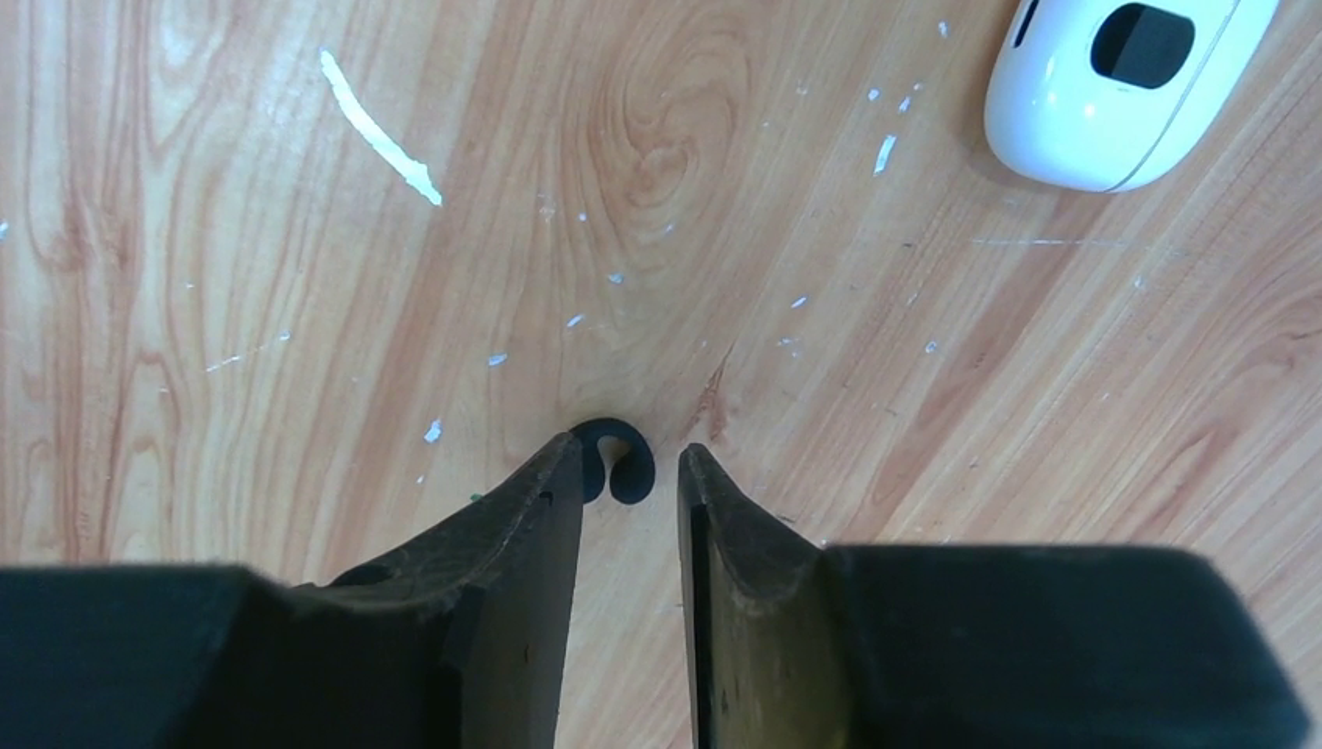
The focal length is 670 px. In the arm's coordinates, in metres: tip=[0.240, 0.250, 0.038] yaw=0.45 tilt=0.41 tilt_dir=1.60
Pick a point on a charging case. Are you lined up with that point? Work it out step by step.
Charging case: pixel (1116, 70)
Going straight down, the gripper lands at: (614, 396)
Offset right in the picture: about 0.094 m
Offset up in the picture: about 0.077 m
Picture right, in the arm's axes = (cos(yaw), sin(yaw)) = (cos(0.45), sin(0.45)) = (0.900, 0.435)
Picture up, in the arm's axes = (-sin(yaw), cos(yaw)) = (-0.435, 0.900)
Move = offset right * picture right + offset up * picture up = 0.094 * (0.900, 0.435) + 0.077 * (-0.435, 0.900) = (0.051, 0.110) m
New position = tip + move = (0.240, 0.250) + (0.051, 0.110) = (0.291, 0.360) m
Distance to move = sqrt(0.051^2 + 0.110^2) = 0.121 m
Lined up (within 0.02 m)? 0.121 >= 0.02, so no
